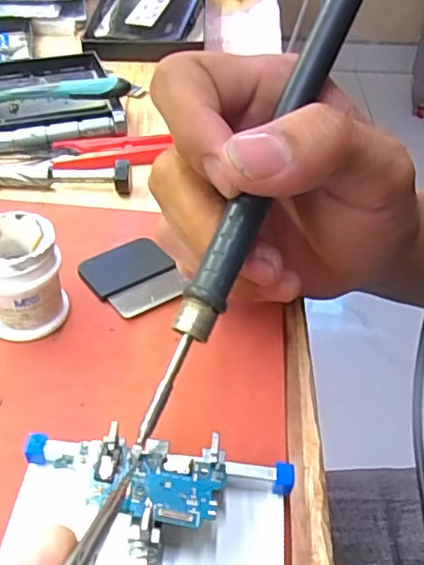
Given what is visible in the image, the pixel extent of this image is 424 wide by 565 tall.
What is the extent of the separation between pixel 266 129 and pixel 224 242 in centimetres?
3.4

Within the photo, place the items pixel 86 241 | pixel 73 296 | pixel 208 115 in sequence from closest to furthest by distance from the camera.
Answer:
pixel 208 115
pixel 73 296
pixel 86 241

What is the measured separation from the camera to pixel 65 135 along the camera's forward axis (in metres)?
0.340

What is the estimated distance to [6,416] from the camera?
0.633 feet

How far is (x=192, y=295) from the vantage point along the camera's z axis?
169 mm

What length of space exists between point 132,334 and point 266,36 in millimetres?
592

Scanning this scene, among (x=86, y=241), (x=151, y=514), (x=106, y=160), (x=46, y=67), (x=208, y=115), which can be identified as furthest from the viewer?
(x=46, y=67)

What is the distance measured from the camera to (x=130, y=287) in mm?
245

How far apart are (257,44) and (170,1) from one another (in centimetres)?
24.4

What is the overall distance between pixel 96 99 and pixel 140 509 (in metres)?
0.282

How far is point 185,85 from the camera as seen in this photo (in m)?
0.178

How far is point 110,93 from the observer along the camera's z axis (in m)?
0.362

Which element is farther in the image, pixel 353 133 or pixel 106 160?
pixel 106 160

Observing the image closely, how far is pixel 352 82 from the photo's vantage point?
79.03 inches

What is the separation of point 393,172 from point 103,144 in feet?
0.658

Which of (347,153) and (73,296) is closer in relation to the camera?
(347,153)

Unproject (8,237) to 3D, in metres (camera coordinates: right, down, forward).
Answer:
(-0.082, -0.018, 0.222)

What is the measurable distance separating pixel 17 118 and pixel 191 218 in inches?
9.13

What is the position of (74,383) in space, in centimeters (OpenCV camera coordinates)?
(-5.1, 3.8, 20.7)

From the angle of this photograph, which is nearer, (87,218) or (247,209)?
(247,209)

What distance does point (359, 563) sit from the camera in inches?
11.54

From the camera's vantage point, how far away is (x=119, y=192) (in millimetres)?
310

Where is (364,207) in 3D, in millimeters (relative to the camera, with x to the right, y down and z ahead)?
(48, -24, 192)
